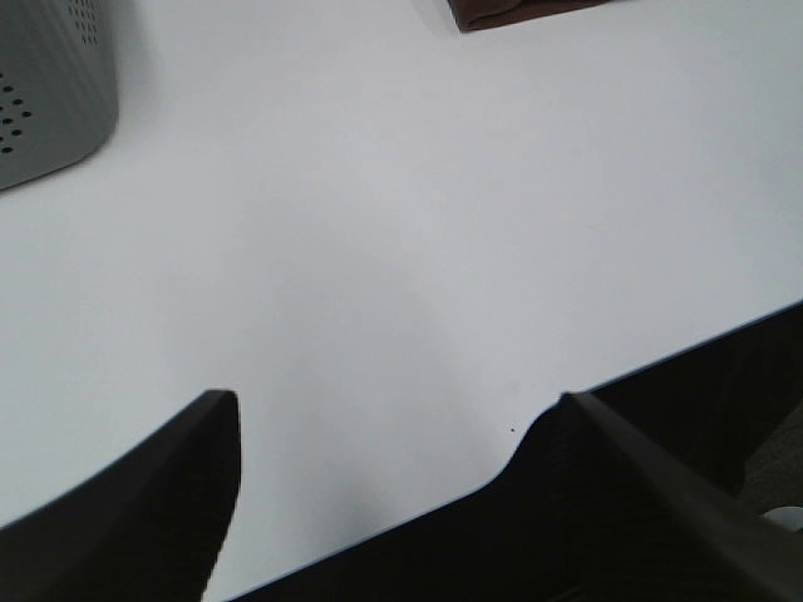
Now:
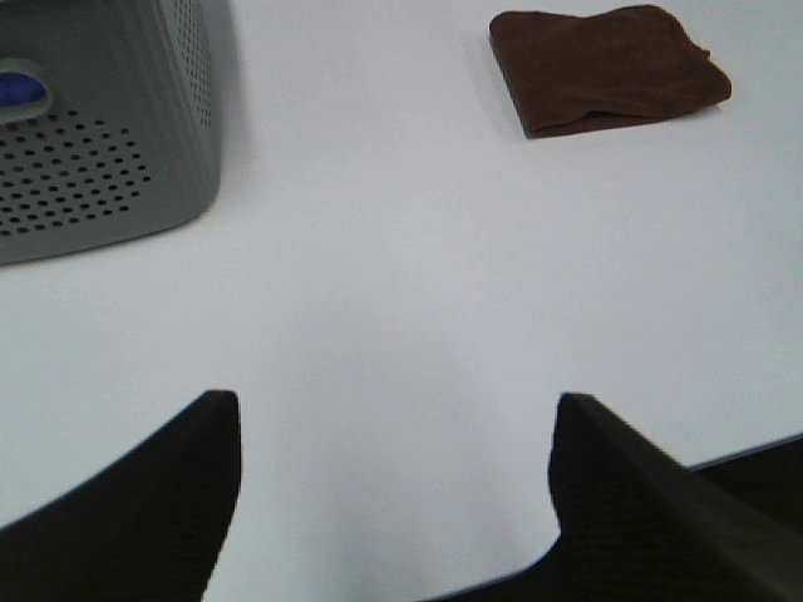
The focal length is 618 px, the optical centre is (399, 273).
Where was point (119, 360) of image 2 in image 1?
[31, 323]
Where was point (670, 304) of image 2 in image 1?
[617, 206]
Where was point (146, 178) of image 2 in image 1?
[26, 114]
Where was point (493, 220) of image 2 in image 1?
[430, 129]
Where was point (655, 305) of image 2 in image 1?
[602, 209]
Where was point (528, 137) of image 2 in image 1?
[462, 31]
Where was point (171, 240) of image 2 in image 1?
[71, 181]
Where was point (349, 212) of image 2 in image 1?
[271, 133]
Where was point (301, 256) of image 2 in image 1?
[223, 188]
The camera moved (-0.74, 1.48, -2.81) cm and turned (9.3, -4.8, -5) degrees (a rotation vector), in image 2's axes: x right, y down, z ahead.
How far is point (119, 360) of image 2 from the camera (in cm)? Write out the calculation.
Same point in image 1: (31, 323)
Lens distortion: small
With the camera's turn undone = (31, 323) rotated by (-9.3, 4.8, 5) degrees = (84, 392)
Shift in x = 84 − 119 = -35 px
Pixels from centre = 84 − 399 = -315 px
Depth = (focal length × move right − pixels from centre × move ahead) ÷ shift = (618 × (-0.74) − (-315) × (-2.81)) ÷ (-35) = (-457.32 − 885.15) ÷ (-35) = -1342.47 ÷ (-35) = 38.4 cm
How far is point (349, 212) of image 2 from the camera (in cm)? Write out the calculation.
Same point in image 1: (271, 133)
Lens distortion: small
With the camera's turn undone = (271, 133) rotated by (-9.3, 4.8, 5) degrees = (335, 229)
Shift in y = 229 − 212 = 17 px
Pixels from centre = 229 − 273 = -44 px
Depth = (focal length × move down − pixels from centre × move ahead) ÷ shift = (618 × 1.48 − (-44) × (-2.81)) ÷ 17 = (914.64 − 123.64) ÷ 17 = 791 ÷ 17 = 46.5 cm
